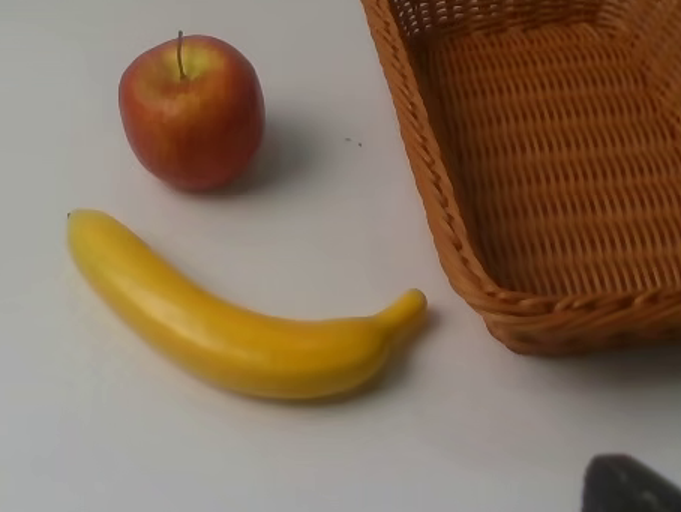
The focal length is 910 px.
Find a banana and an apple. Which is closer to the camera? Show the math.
Banana: pixel (234, 320), depth ≈ 42.3 cm
Apple: pixel (192, 111), depth ≈ 46.7 cm
Depths: 42.3 < 46.7
Closer: banana
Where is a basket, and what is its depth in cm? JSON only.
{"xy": [416, 131], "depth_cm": 45.3}
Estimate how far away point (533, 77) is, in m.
0.547
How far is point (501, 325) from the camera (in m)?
0.389
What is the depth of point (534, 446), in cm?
41.3
